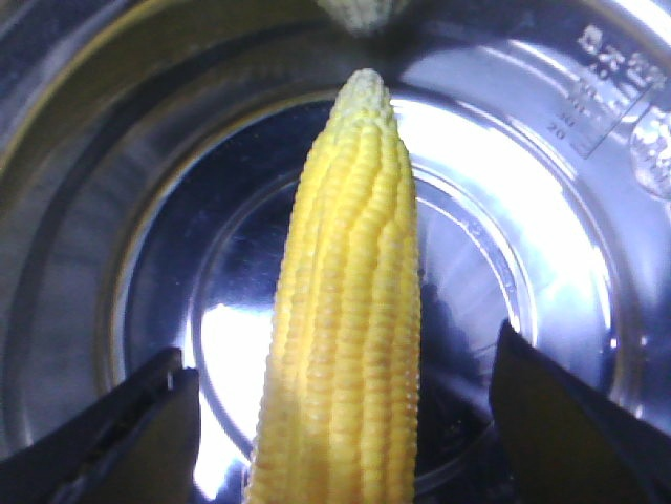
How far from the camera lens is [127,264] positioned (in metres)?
0.197

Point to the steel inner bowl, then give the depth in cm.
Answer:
(106, 210), 18.2 cm

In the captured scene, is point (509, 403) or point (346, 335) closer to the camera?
point (509, 403)

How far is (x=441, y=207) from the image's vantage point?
0.212m

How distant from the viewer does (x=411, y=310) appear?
0.530ft

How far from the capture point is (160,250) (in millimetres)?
203

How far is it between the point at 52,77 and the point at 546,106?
0.157m

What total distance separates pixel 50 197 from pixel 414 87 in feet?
0.442

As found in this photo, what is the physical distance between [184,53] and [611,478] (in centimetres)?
16.1

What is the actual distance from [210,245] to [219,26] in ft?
0.275

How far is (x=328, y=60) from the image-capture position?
193mm

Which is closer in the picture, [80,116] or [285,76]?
[80,116]

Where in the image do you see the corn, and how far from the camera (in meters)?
(346, 326), 0.153 meters

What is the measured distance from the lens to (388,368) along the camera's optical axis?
149 millimetres

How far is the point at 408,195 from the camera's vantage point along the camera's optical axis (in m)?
0.175

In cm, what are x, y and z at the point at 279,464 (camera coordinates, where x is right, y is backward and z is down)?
(-1.4, -13.7, 5.9)

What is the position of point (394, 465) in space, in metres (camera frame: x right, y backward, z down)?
(0.017, -0.140, 0.061)

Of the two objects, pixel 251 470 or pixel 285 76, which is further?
pixel 285 76

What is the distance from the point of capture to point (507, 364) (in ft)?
0.345
